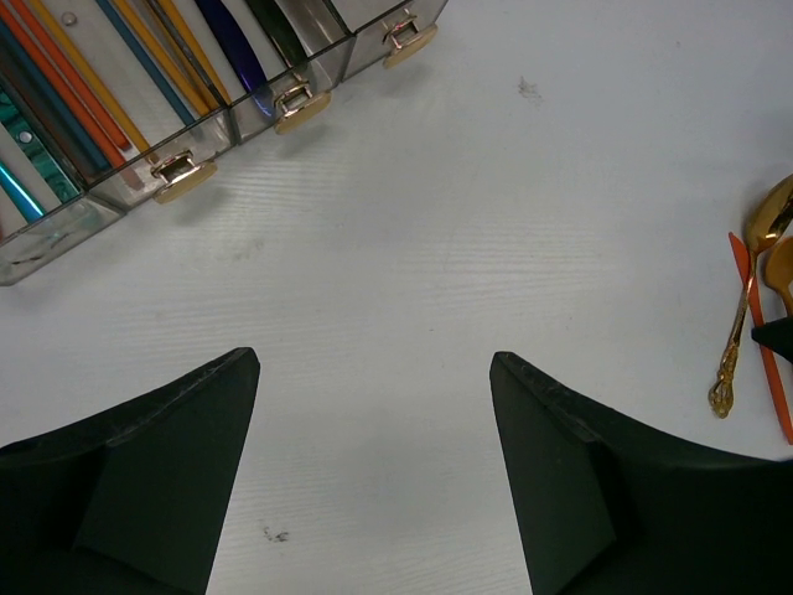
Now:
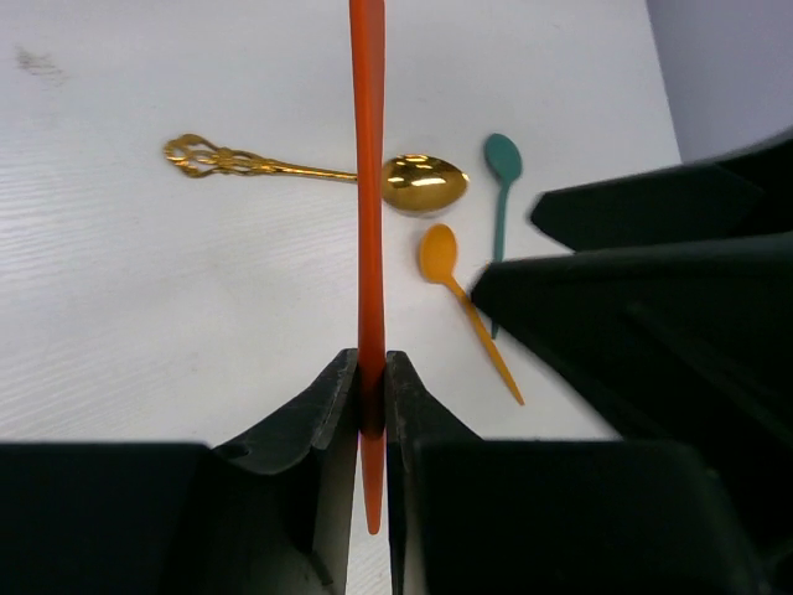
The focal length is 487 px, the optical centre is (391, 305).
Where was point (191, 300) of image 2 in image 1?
[579, 277]
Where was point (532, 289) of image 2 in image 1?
moved
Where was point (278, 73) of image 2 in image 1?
[678, 114]
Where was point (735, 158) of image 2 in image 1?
moved
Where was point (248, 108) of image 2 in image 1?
[650, 138]
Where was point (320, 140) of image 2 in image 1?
[697, 173]
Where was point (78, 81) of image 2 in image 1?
[548, 104]
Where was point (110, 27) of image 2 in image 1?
[576, 68]
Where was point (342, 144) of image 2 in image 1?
[713, 179]
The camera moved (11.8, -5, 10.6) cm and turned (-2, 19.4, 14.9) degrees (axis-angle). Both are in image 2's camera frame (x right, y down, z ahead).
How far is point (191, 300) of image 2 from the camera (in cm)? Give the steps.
Same point in image 1: (579, 277)
Lens distortion: small
Without the rotation = (579, 277) rotated by (2, -19.4, -14.9) degrees = (393, 238)
Parallax in x = 393 - 191 = 202 px
Pixels from centre = 393 - 391 = 2 px
Depth = (focal length * move right - pixels from centre * move ahead) / parallax = (487 * 11.8 - 2 * 10.6) / 202 = (5746.6 - 21.2) / 202 = 5725.4 / 202 = 28.3 cm
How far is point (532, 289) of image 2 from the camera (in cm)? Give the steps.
Same point in image 1: it moved, so can't triangulate
Estimated depth ~ 11.1 cm
